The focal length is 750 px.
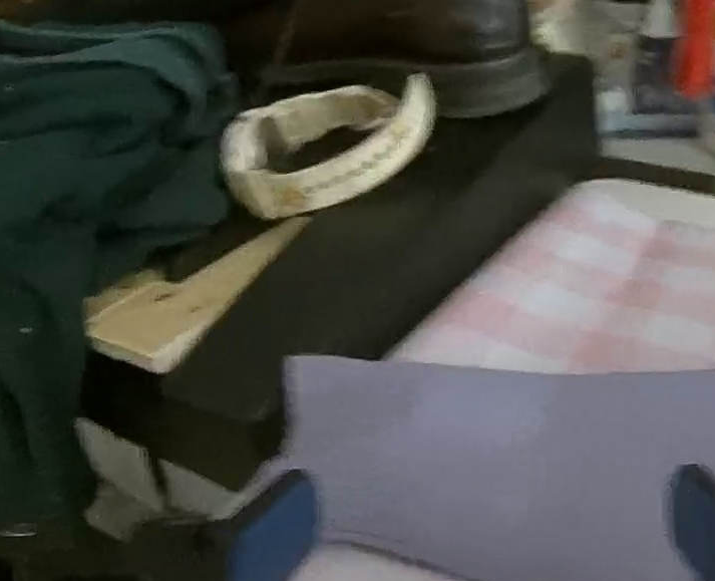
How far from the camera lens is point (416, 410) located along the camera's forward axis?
23.1cm

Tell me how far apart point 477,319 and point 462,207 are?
0.174 ft

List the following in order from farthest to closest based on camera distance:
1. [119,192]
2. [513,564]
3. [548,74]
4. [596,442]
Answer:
1. [548,74]
2. [119,192]
3. [596,442]
4. [513,564]

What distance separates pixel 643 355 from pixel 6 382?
9.64 inches

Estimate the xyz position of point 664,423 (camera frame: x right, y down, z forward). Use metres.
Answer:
(0.099, 0.044, 0.227)

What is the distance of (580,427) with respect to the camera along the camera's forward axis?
0.751 feet

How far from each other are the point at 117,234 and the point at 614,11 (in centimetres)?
43.0

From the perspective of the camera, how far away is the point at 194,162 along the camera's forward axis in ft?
1.10

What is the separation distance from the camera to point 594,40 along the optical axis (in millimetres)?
534

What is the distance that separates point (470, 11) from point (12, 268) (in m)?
0.24

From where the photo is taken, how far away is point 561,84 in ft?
1.34

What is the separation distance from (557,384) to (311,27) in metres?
0.25

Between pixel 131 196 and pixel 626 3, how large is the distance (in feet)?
1.41

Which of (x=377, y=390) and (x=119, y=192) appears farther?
(x=119, y=192)

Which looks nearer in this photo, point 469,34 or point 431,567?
point 431,567

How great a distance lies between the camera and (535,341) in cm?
28.0

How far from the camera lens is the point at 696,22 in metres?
0.40

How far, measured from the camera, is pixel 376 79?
0.38 metres

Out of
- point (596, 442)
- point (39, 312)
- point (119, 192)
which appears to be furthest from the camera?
point (119, 192)

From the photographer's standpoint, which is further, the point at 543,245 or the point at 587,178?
the point at 587,178

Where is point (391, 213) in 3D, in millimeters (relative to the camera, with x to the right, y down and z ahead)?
(14, -32, 314)

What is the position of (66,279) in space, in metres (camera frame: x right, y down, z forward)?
(-0.116, -0.004, 0.281)

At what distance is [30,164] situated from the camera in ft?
0.92
